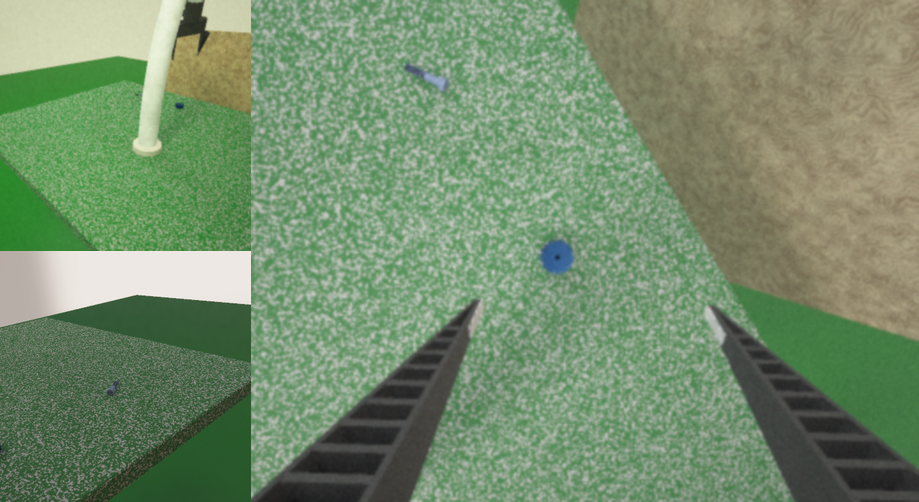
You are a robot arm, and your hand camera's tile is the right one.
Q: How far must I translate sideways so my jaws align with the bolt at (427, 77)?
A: 6.4 inches to the left
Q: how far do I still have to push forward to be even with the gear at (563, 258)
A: Approximately 7.3 inches
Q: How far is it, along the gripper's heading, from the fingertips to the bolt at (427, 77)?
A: Approximately 9.4 inches
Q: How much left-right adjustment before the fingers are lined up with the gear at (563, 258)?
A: 0.9 inches to the left
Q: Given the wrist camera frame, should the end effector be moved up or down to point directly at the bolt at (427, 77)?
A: Up
